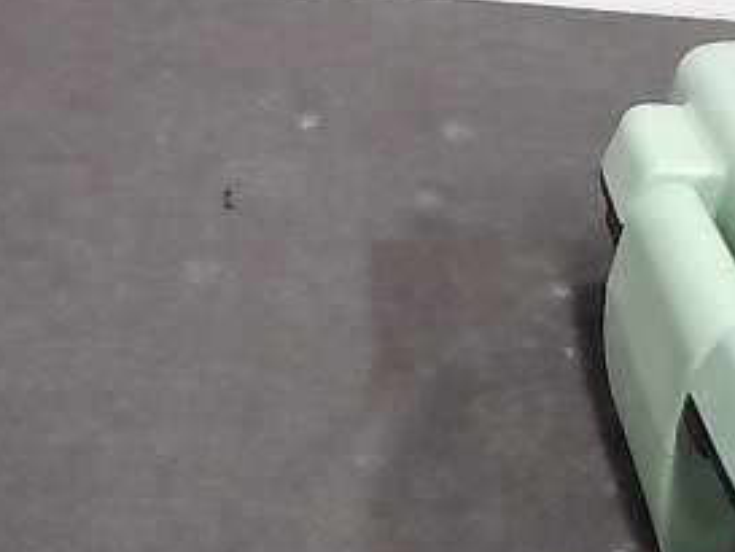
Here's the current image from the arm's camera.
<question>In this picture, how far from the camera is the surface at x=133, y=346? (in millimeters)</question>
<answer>Its depth is about 369 mm.</answer>
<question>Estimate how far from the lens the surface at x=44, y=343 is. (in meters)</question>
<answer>It's roughly 0.366 m from the lens.</answer>
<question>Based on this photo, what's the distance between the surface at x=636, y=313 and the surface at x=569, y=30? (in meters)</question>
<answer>I get 0.383 m.</answer>
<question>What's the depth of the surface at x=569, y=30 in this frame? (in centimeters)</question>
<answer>It's roughly 67.3 cm from the lens.</answer>
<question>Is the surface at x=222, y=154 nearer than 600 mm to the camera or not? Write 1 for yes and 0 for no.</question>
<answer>1</answer>
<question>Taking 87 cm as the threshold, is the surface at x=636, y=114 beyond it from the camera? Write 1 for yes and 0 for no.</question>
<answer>0</answer>
